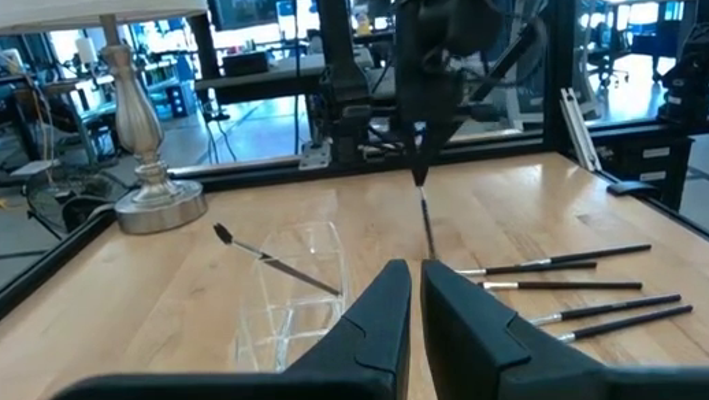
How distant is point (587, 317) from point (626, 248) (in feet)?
0.41

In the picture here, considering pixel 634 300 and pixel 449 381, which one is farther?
pixel 634 300

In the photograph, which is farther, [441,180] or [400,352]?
[441,180]

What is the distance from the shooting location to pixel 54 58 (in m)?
4.16

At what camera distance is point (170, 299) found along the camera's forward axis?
1.527ft

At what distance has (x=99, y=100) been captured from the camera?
462.1cm

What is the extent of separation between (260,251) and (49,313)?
0.23 m

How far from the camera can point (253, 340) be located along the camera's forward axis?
387 mm

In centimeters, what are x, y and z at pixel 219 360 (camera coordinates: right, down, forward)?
(-11.1, 13.2, 36.7)

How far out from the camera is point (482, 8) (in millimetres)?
415

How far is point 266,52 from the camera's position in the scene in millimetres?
1237

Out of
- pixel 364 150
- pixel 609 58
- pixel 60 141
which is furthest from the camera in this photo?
pixel 60 141

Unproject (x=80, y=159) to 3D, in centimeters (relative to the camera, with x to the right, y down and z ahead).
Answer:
(-260.3, -38.4, 424.8)

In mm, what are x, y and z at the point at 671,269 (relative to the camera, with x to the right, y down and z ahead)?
(295, 64, 401)

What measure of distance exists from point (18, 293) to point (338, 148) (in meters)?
0.48

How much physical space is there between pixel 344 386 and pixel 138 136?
67.5cm

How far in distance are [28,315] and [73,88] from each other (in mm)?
4423

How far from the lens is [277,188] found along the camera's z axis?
0.77 metres

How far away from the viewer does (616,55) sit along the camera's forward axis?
150.29 inches

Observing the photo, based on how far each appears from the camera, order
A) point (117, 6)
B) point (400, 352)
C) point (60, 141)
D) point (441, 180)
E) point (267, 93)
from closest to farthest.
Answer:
point (400, 352) → point (117, 6) → point (441, 180) → point (267, 93) → point (60, 141)

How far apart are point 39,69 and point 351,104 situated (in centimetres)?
465.8

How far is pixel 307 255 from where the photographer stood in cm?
52.1

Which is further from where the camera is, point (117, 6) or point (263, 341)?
point (117, 6)
